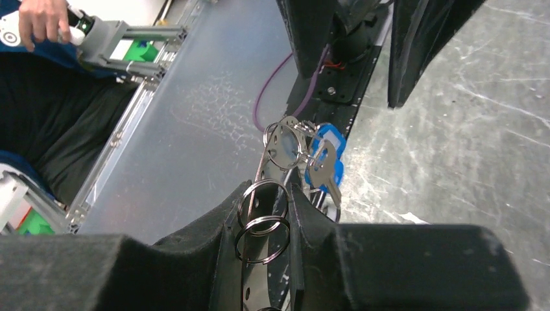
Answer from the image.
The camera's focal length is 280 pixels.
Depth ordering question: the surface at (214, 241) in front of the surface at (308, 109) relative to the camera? yep
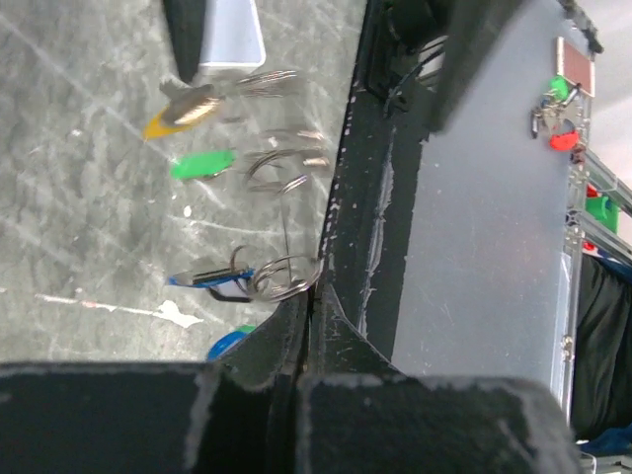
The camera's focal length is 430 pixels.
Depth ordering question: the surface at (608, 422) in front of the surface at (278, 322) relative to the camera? nope
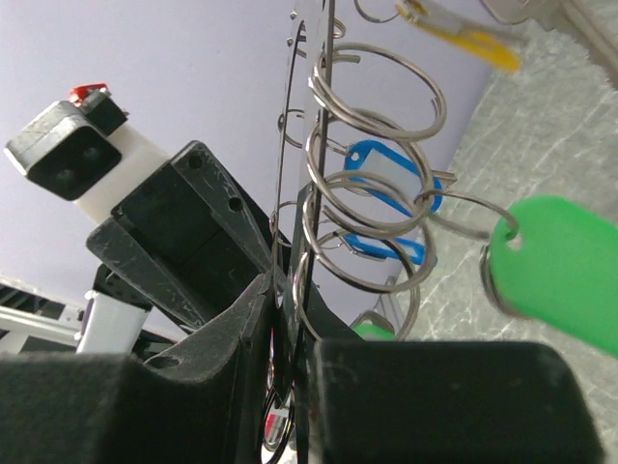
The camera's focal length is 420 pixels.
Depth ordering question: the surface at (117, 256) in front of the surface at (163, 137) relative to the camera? yep
